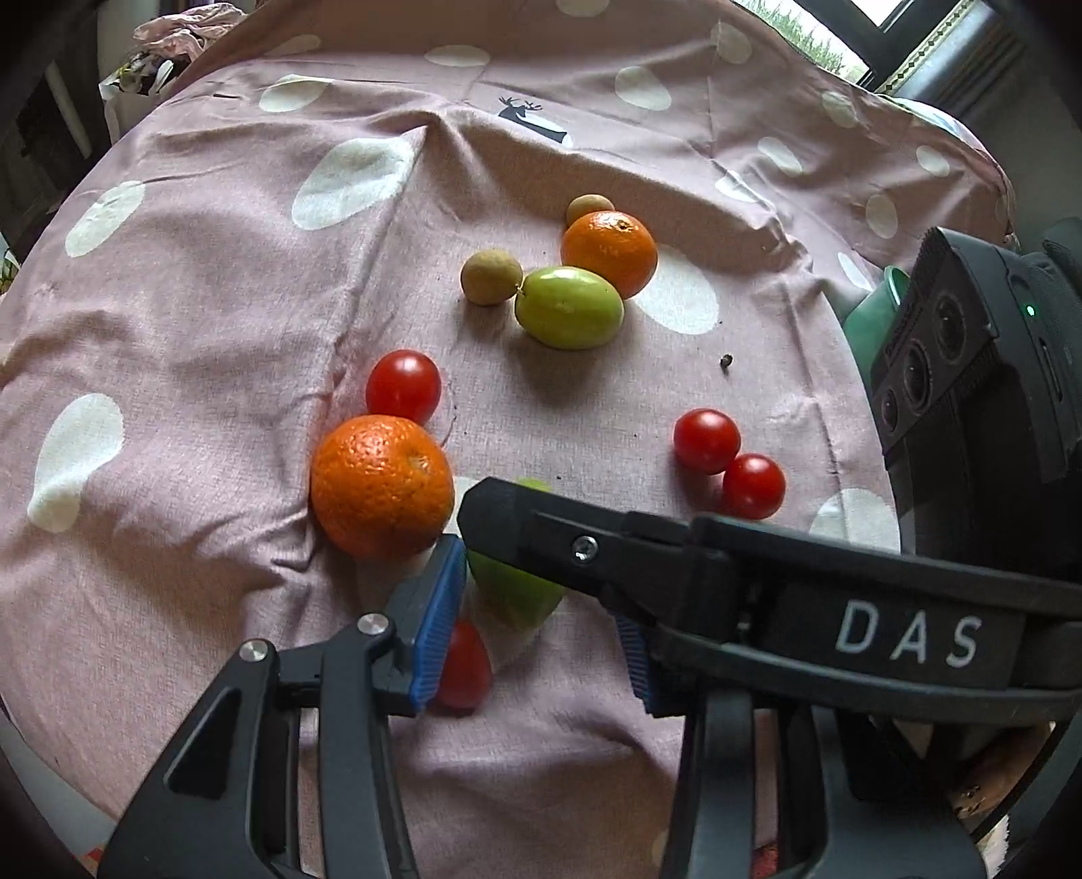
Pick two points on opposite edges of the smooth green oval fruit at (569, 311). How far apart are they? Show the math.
Physical size ≈ 3.3 cm
Edge pixels: (569, 266), (569, 349)
Size in pixels = 349 - 266 = 83 px
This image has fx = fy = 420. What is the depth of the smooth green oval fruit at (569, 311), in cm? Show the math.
Distance from the camera = focal length · physical size / size in pixels = 420 · 3.3 / 83 = 16.7 cm
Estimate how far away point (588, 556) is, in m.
0.075
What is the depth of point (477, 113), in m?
0.182
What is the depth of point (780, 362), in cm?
21.9
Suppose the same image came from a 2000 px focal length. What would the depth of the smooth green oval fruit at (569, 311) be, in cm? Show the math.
Distance from the camera = focal length · physical size / size in pixels = 2000 · 3.3 / 83 = 79.5 cm
